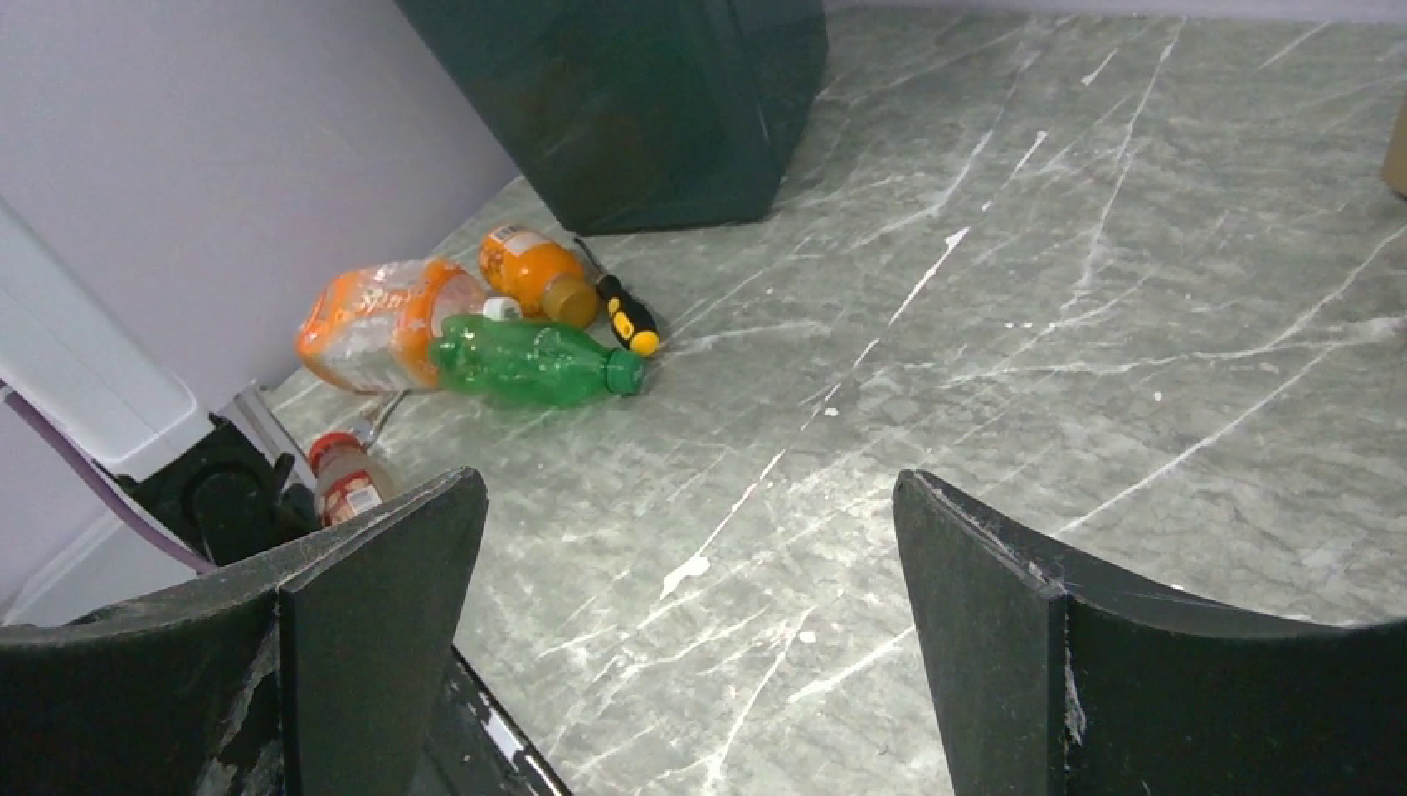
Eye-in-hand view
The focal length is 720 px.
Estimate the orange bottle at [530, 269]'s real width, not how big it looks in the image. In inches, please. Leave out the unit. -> 2.3
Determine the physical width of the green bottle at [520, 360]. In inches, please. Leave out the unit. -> 2.3
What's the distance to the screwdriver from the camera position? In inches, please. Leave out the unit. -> 20.7
